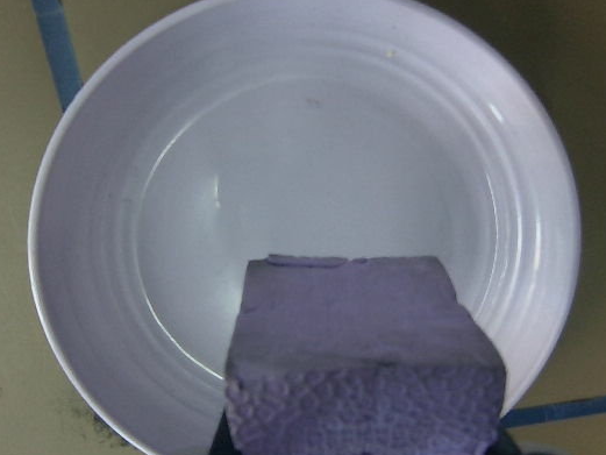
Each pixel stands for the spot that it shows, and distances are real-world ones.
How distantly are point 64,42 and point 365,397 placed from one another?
16.3 centimetres

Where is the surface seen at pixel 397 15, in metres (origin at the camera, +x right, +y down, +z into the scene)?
(0.031, -0.070, 0.175)

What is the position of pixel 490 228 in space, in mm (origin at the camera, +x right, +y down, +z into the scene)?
(75, 0, 215)

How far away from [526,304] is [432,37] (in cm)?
10.9

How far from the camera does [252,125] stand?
202 mm

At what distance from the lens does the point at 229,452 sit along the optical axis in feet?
0.400

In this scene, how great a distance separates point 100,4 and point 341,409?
161 millimetres

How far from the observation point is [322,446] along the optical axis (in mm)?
116

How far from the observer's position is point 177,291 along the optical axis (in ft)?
0.722

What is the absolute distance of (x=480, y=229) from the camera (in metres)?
0.216

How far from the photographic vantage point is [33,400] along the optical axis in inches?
9.41

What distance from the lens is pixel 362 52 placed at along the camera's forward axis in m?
0.190

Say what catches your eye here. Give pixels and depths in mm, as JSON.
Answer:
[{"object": "block", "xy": [365, 372], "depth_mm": 112}]

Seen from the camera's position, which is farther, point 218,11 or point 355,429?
point 218,11

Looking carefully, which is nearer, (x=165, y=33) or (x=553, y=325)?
(x=165, y=33)

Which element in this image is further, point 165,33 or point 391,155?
point 391,155

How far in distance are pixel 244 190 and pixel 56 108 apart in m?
0.076

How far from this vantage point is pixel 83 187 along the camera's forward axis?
194 millimetres
